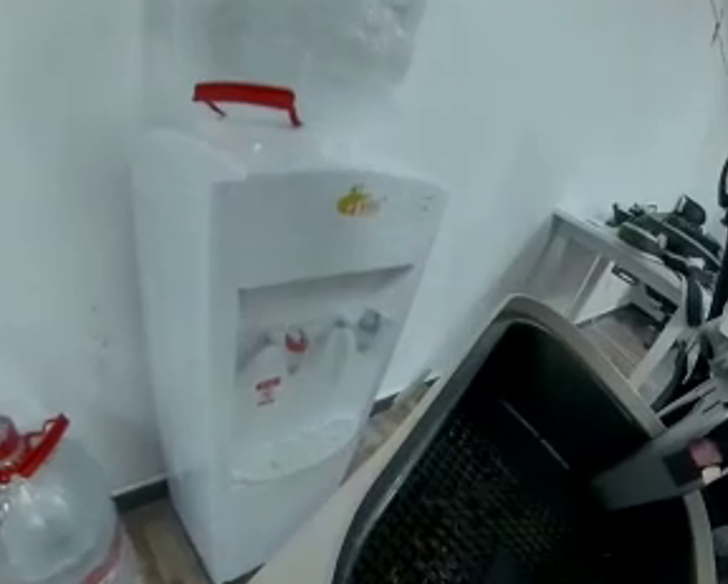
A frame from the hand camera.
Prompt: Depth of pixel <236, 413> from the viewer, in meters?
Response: 0.445 meters

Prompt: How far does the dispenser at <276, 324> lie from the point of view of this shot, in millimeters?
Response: 413 millimeters

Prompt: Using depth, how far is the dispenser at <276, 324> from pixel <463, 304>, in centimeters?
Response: 100.8 centimeters

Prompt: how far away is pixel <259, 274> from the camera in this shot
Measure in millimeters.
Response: 342 millimeters

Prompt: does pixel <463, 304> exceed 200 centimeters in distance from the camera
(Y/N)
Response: N

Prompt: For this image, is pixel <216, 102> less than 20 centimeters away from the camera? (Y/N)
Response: N

